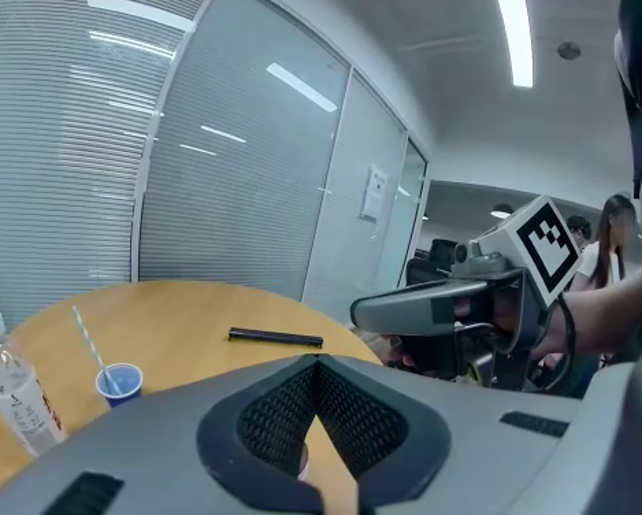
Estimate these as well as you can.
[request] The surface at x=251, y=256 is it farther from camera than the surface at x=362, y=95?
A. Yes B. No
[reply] B
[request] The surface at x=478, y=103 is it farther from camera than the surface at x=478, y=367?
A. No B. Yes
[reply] B
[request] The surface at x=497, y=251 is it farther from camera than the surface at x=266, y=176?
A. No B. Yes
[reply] A
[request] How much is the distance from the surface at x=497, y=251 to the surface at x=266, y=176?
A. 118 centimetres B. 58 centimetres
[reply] A
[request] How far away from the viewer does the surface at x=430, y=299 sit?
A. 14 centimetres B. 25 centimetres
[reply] A
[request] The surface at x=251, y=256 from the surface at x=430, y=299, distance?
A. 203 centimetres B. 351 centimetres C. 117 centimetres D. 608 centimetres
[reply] C
